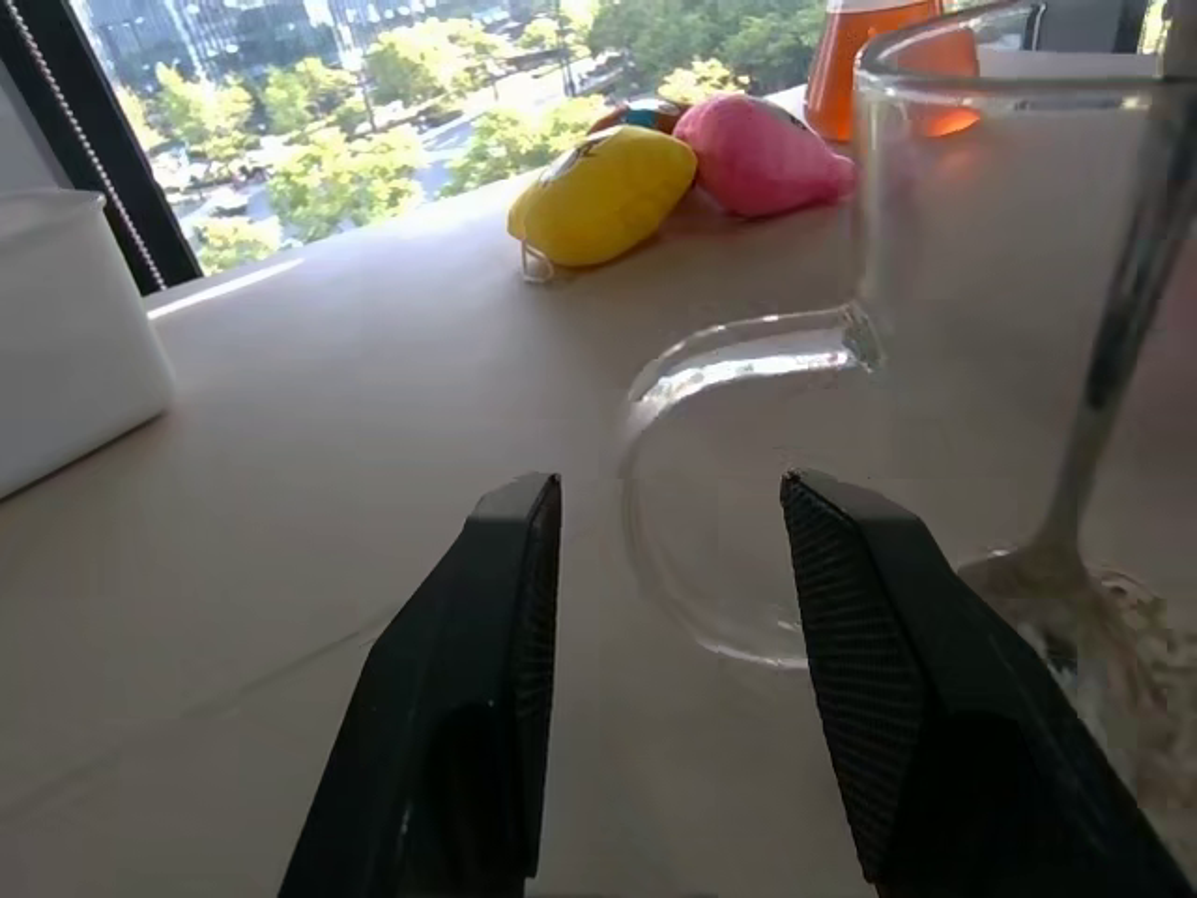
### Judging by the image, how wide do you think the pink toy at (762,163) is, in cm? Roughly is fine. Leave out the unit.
5

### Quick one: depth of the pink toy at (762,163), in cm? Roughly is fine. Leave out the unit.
35

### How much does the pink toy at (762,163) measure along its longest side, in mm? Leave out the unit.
79

